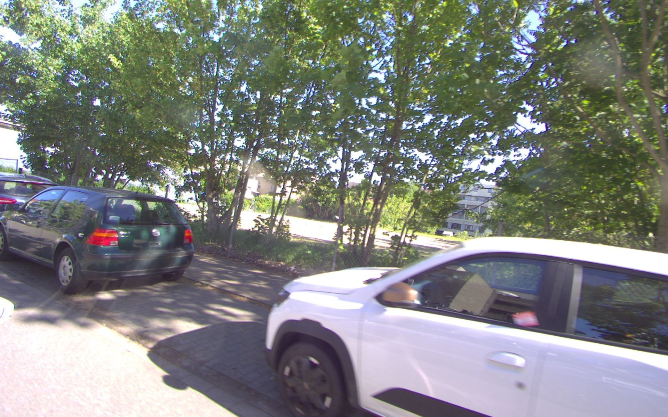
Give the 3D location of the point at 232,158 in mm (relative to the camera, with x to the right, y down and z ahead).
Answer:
(-3347, -1871, 11191)

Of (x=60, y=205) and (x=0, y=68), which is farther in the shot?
(x=0, y=68)

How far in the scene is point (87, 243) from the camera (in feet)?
14.9

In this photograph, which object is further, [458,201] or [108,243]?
[458,201]

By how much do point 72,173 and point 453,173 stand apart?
16.4 metres

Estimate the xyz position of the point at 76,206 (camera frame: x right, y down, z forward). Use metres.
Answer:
(-3.82, -0.16, 5.07)

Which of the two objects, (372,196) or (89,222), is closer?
(89,222)

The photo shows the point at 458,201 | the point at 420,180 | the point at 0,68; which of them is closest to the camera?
the point at 420,180

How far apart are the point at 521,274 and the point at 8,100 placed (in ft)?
61.0

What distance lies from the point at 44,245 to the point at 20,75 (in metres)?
13.7

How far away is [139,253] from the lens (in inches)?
188

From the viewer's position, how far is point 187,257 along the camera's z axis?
18.0ft

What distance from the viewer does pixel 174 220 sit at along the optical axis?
568 cm

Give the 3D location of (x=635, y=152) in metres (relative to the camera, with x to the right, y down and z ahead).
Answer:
(4.42, -0.93, 5.06)

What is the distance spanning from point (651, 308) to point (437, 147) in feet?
18.0

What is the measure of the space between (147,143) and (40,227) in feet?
18.2

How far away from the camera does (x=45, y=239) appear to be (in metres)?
4.95

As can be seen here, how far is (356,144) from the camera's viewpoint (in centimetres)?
651

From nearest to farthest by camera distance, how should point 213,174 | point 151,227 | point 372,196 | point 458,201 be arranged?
point 151,227, point 372,196, point 213,174, point 458,201

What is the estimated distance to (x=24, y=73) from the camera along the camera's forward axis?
45.0ft

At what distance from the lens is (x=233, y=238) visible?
337 inches

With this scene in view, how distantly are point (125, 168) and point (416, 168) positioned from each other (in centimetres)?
1112

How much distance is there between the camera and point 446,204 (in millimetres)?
10666
